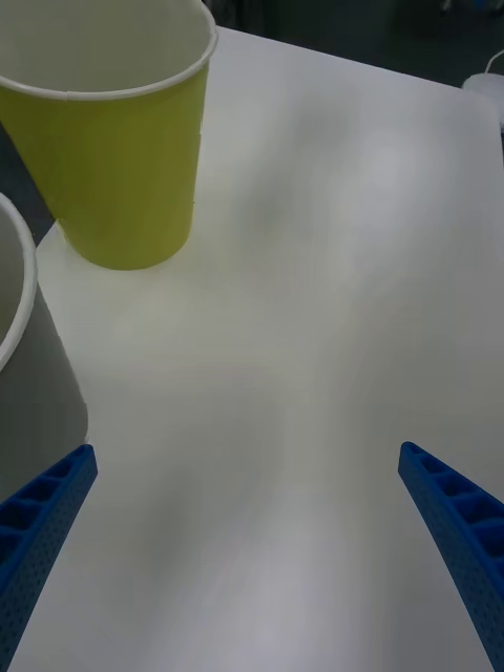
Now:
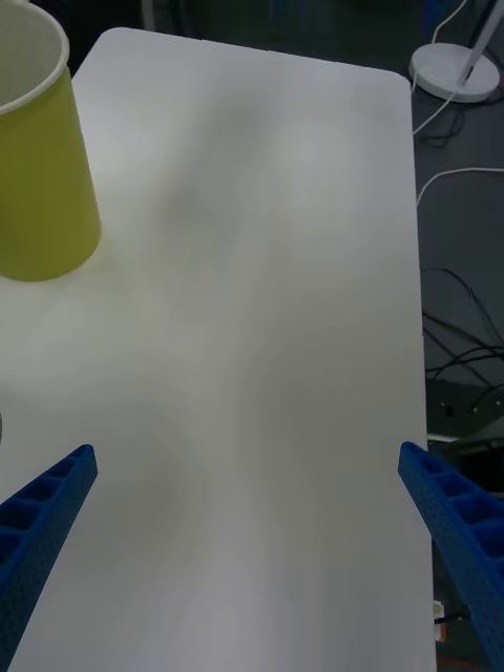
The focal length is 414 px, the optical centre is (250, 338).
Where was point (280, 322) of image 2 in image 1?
[372, 340]
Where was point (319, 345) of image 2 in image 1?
[413, 368]
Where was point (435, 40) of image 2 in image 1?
[488, 70]
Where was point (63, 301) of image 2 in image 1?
[150, 295]
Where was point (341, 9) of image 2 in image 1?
[396, 32]
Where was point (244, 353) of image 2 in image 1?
[335, 368]
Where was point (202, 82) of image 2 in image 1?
[289, 87]
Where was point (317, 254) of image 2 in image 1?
[408, 273]
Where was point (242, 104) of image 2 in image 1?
[329, 113]
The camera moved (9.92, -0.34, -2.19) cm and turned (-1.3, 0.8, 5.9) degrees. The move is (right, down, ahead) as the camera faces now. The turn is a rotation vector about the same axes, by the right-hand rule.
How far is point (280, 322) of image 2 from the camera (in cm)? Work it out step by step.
In image 1: (372, 340)
Lens distortion: small
With the camera's turn undone = (372, 340) rotated by (1.3, -0.8, -5.9) degrees = (365, 318)
Parallax in x = 365 - 280 = 85 px
Pixels from centre = 365 - 250 = 115 px
Depth = (focal length × move right - pixels from centre × move ahead) / parallax = (414 × 9.92 - 115 × (-2.19)) / 85 = (4106.88 - (-251.85)) / 85 = 4358.73 / 85 = 51.3 cm
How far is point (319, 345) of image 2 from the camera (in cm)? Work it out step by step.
In image 1: (413, 368)
Lens distortion: small
With the camera's turn undone = (413, 368) rotated by (1.3, -0.8, -5.9) degrees = (408, 342)
Parallax in x = 408 - 319 = 89 px
Pixels from centre = 408 - 250 = 158 px
Depth = (focal length × move right - pixels from centre × move ahead) / parallax = (414 × 9.92 - 158 × (-2.19)) / 89 = (4106.88 - (-346.02)) / 89 = 4452.9 / 89 = 50.0 cm
